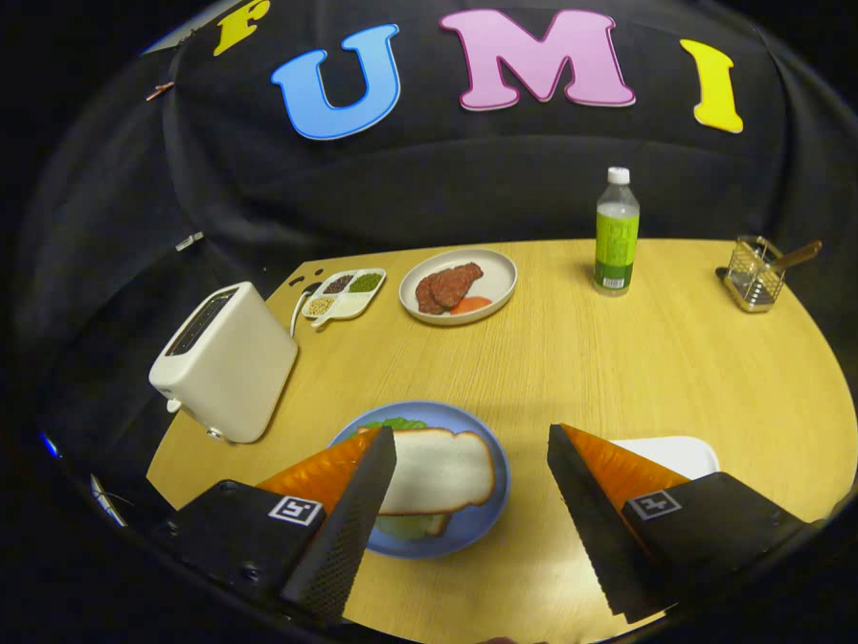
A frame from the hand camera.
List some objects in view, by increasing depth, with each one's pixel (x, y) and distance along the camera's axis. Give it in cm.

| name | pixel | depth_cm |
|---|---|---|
| blue plate | [466, 526] | 21.5 |
| white bread slice | [437, 471] | 26.0 |
| white toaster | [229, 364] | 30.0 |
| green labeled bottle | [618, 211] | 36.2 |
| brown meat steak | [449, 287] | 51.0 |
| white bowl | [498, 283] | 53.4 |
| white divided tray | [346, 304] | 55.1 |

